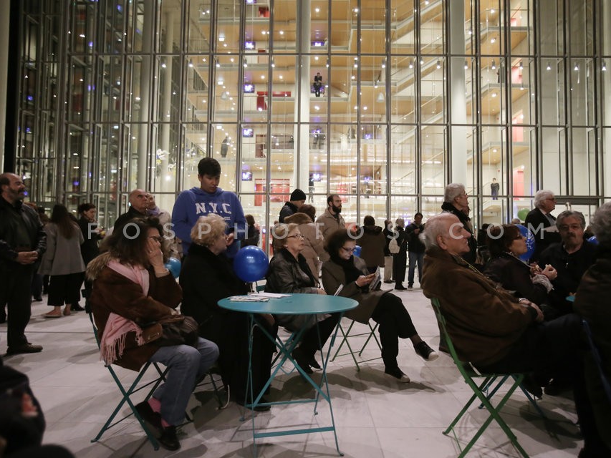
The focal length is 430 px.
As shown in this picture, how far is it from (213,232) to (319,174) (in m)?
11.7

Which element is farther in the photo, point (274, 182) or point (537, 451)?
point (274, 182)

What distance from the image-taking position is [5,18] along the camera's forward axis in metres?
14.7

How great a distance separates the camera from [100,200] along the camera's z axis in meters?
14.5

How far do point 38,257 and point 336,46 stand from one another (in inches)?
528

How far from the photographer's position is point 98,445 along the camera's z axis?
8.69 feet

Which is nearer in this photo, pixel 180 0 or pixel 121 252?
pixel 121 252

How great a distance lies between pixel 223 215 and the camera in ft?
14.0

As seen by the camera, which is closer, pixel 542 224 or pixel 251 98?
pixel 542 224

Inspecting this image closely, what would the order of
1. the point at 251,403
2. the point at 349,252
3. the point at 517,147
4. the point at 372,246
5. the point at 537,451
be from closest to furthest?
1. the point at 537,451
2. the point at 251,403
3. the point at 349,252
4. the point at 372,246
5. the point at 517,147

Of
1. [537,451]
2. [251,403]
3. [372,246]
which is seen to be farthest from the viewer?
[372,246]

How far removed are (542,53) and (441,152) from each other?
4954 millimetres

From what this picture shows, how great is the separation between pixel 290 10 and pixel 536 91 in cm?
879

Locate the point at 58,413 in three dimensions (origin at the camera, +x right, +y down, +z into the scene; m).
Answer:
(-1.76, 1.31, 3.13)

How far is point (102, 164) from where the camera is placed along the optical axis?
14.7m

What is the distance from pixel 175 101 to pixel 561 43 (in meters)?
13.2

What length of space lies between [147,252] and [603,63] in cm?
1663

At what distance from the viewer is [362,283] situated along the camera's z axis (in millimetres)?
3885

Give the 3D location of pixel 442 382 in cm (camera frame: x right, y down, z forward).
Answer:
(122, 137, 383)

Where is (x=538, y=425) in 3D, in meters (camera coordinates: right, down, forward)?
(1.58, 1.33, 2.89)

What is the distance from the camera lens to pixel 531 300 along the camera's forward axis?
3.34 metres

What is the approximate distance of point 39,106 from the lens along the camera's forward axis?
16.4m

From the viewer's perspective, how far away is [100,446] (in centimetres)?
264
